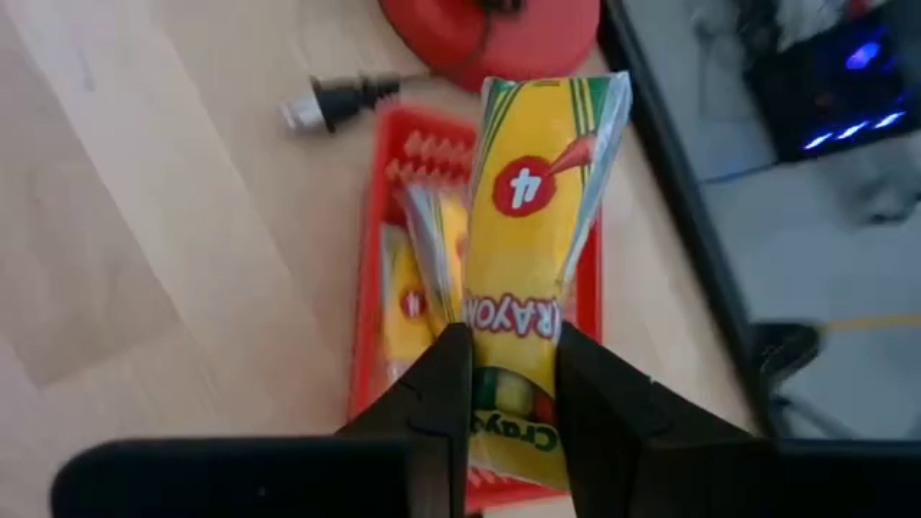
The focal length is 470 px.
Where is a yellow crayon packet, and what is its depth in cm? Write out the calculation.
Location: (554, 120)
Edges: (495, 469), (559, 80)
Apparent size = √((559 − 495)² + (469 − 80)²) = 394 px
Actual size ≈ 7.8 cm
Distance = focal length × actual size ÷ apparent size = 470 × 7.8 ÷ 394 = 9.3 cm
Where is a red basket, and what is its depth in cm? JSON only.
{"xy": [407, 123], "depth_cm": 21.1}
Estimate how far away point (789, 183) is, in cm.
147.1
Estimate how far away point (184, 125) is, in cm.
19.3
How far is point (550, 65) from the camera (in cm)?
26.1
